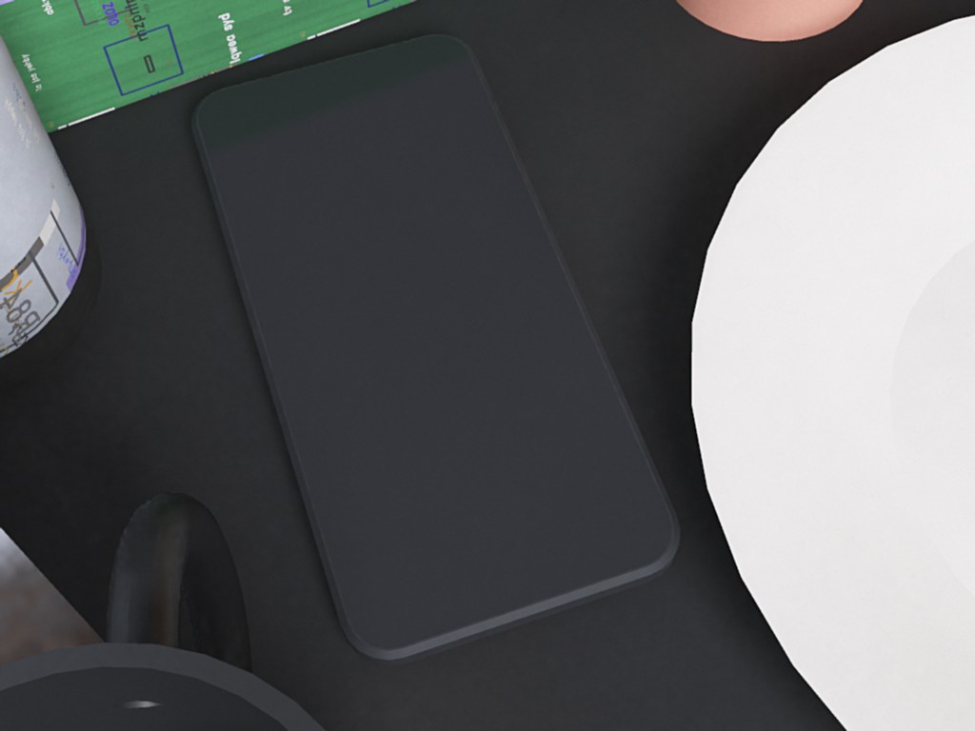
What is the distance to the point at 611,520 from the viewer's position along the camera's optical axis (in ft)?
0.930

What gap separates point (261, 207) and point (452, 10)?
8.4cm

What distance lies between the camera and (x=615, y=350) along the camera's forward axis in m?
0.312

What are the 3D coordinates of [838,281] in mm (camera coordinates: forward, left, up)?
(309, -82, 20)

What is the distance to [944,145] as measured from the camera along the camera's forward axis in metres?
0.325

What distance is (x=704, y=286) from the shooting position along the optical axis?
0.963ft

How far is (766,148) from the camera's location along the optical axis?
1.020 feet

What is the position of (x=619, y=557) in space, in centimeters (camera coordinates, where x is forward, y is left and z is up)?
(28.0, -2.8, -4.1)

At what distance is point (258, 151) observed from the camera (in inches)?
12.90

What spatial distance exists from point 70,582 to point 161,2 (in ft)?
0.458

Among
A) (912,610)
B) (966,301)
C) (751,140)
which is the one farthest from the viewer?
(751,140)

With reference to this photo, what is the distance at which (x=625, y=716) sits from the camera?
27.2cm

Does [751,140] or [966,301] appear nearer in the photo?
[966,301]

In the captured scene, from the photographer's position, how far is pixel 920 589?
277mm

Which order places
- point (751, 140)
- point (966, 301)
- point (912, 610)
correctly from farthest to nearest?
point (751, 140), point (966, 301), point (912, 610)

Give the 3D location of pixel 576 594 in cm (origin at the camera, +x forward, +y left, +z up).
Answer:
(27.7, -1.9, -4.8)

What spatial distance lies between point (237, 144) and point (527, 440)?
0.107 meters

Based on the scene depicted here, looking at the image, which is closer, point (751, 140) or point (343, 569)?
point (343, 569)

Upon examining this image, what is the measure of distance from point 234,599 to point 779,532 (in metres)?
0.111

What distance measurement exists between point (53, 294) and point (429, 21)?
0.129m

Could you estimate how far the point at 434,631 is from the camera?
27.2cm

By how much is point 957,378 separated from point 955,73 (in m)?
0.079
